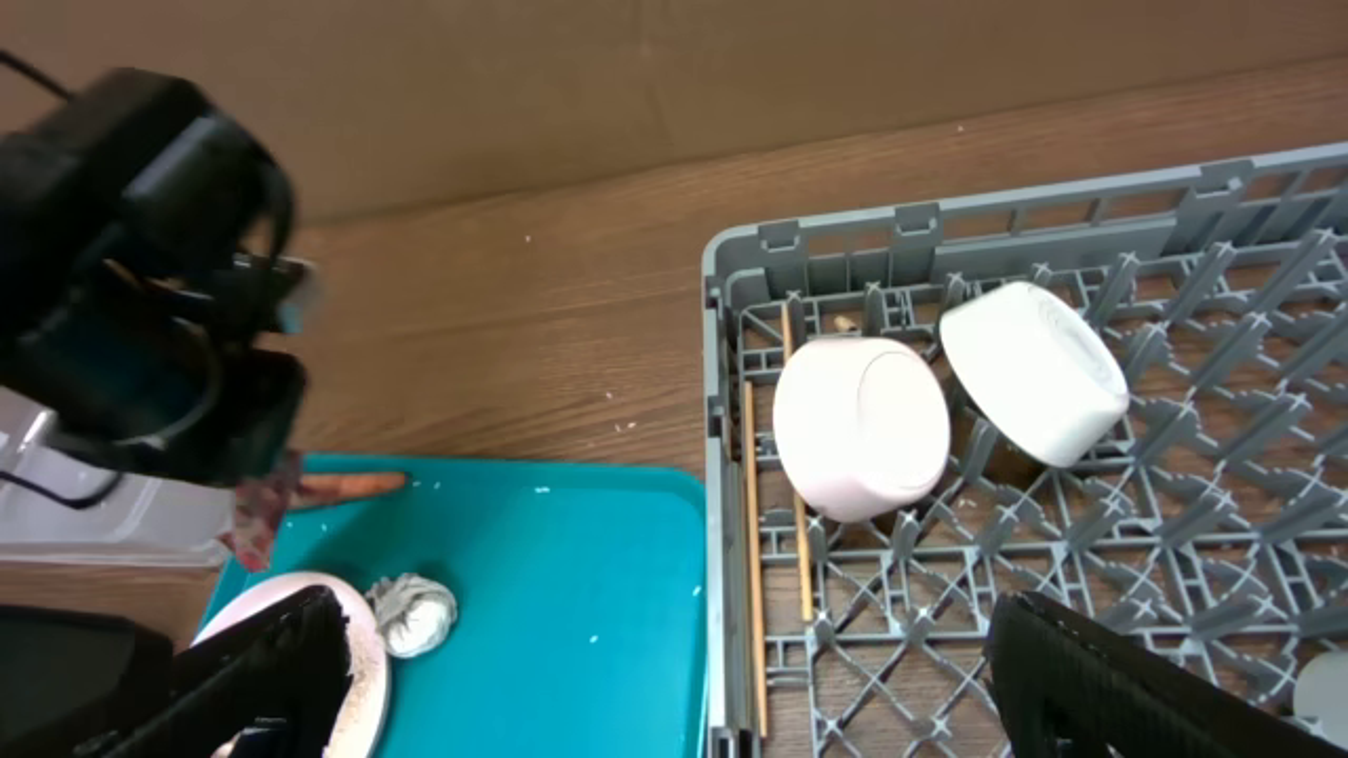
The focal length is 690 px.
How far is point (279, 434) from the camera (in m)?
0.337
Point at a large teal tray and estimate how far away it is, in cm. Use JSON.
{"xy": [563, 544], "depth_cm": 51.8}
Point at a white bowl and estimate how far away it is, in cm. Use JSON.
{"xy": [858, 403], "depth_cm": 38.2}
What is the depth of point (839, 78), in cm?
60.2
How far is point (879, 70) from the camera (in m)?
0.594
